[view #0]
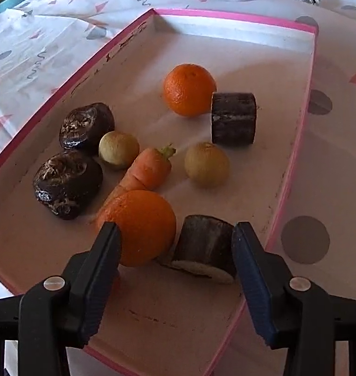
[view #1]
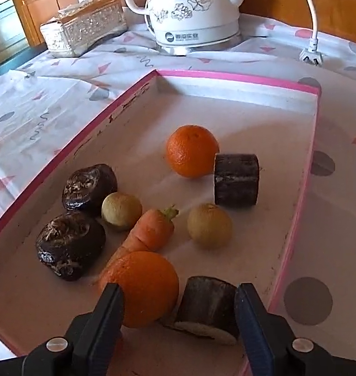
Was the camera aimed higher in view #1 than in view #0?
yes

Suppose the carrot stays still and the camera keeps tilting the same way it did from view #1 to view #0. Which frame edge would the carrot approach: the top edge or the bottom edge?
the top edge

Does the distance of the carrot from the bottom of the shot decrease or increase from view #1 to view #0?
increase

